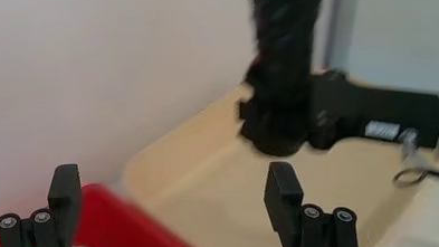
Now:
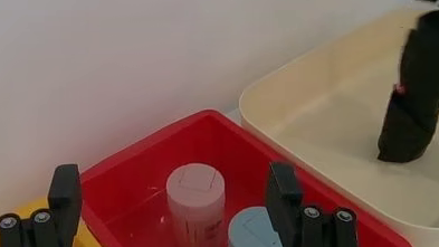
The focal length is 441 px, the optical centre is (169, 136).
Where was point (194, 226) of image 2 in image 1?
out of view
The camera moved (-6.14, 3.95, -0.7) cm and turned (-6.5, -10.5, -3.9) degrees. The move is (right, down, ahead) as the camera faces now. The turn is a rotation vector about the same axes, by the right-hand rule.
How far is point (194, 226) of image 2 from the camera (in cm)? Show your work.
Match in image 1: out of view, so can't triangulate
Depth by eye ≈ 38.3 cm
